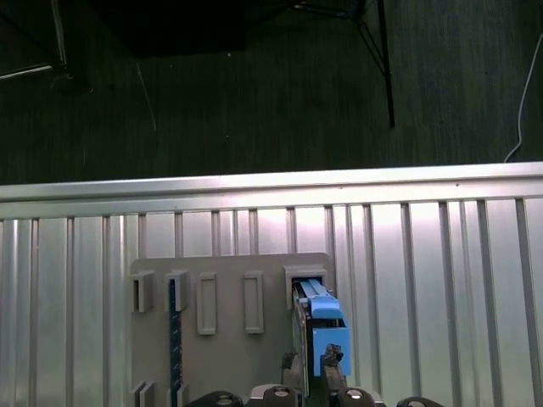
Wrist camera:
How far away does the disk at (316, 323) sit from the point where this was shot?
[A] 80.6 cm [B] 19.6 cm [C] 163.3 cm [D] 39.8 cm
B
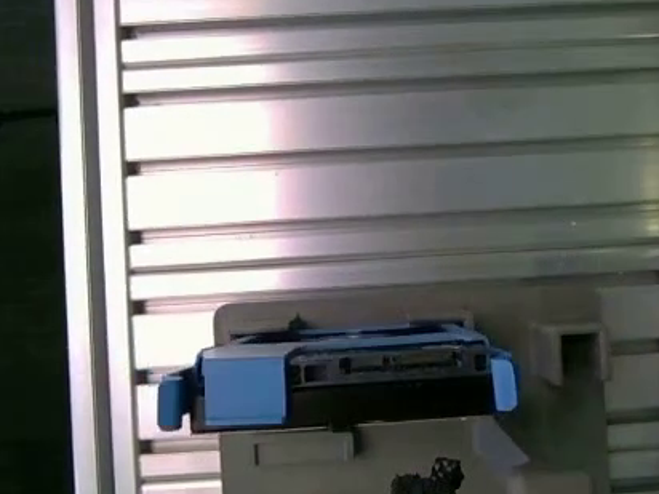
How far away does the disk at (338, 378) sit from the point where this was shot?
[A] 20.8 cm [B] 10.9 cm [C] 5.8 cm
A
